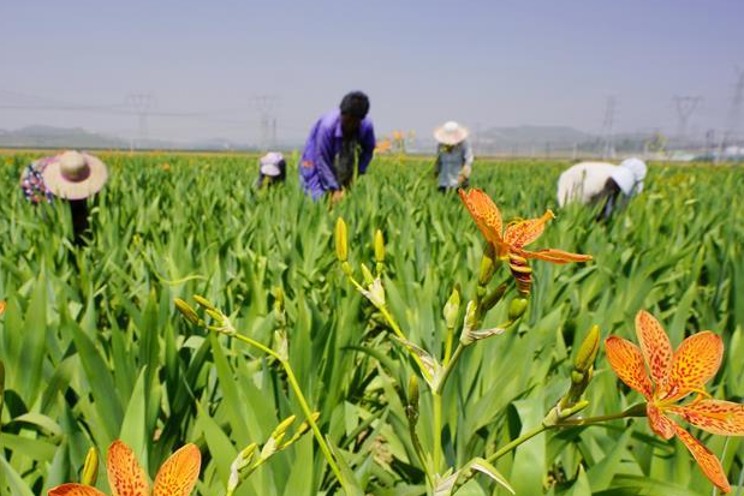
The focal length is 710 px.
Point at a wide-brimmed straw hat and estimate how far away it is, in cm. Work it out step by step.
Position in the image: (75, 175)
Opposite edges: (43, 178), (106, 172)
Size in the image = √((106 − 43)² + (178 − 172)²) = 63 px
True size ≈ 38.1 cm
Depth = focal length × true size / size in the image = 710 × 38.1 / 63 = 429.4 cm
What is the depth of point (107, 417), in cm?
170.8
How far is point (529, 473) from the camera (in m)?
1.50
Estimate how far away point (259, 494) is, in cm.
148.9
